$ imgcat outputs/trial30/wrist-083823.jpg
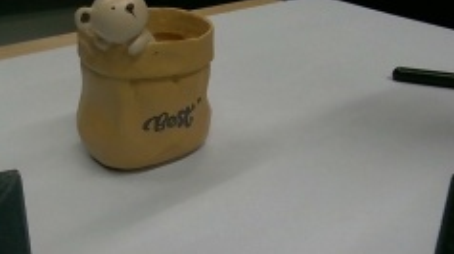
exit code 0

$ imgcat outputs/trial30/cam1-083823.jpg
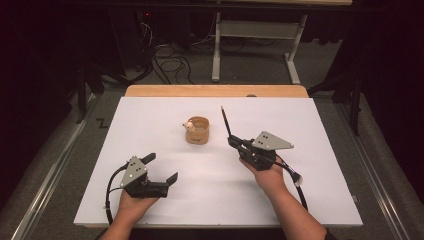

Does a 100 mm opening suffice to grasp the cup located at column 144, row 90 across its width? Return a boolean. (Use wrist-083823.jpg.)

true

